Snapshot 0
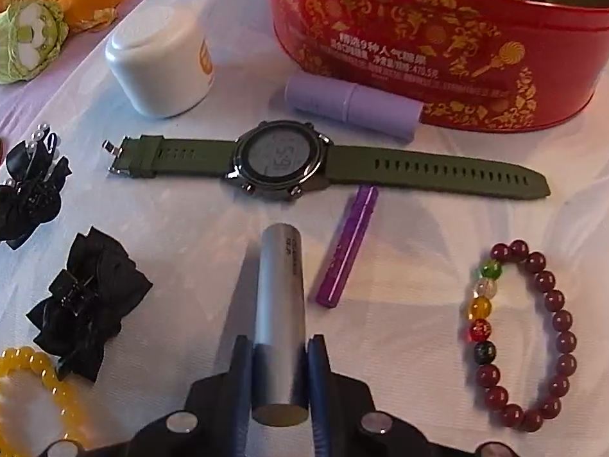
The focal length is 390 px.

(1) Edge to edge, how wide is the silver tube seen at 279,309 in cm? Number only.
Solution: 1.8
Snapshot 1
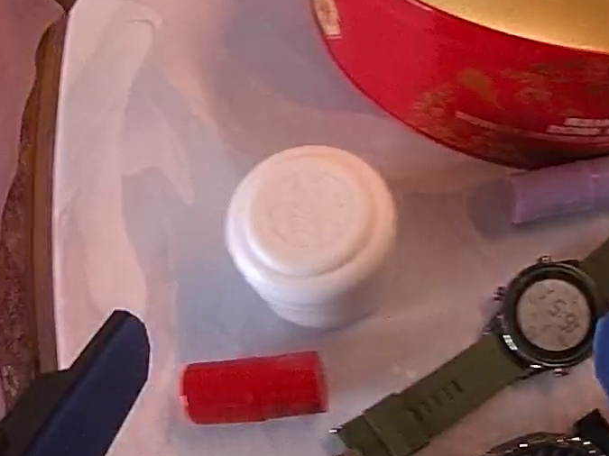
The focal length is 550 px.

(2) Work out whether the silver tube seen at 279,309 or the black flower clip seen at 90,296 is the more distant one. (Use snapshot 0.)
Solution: black flower clip
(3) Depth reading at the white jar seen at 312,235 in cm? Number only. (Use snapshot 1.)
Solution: 18.1
